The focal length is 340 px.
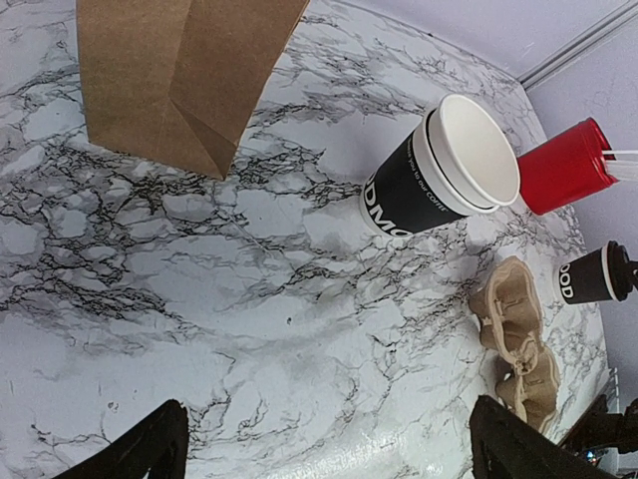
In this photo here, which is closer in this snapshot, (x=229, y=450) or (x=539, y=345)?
(x=229, y=450)

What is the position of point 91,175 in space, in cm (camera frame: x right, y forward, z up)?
(-17.7, 20.9, 5.4)

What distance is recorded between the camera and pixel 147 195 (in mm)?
226

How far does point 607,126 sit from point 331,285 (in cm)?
73.8

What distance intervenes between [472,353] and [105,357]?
33.6 centimetres

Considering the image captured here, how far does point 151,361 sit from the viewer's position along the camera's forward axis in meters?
0.20

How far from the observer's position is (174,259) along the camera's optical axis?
0.22 m

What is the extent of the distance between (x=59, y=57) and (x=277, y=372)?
34.4 cm

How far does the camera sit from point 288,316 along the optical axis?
0.819 feet

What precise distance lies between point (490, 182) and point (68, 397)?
323mm

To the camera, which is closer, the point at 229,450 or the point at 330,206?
the point at 229,450

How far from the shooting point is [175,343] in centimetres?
20.8

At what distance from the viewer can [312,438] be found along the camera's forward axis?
22.9 centimetres

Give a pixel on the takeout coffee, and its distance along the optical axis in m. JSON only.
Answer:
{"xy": [587, 280], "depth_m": 0.387}

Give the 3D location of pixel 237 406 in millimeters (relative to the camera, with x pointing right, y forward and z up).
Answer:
(-61, 213, -113)

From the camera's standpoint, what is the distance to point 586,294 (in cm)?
39.4

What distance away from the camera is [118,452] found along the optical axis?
0.06 m
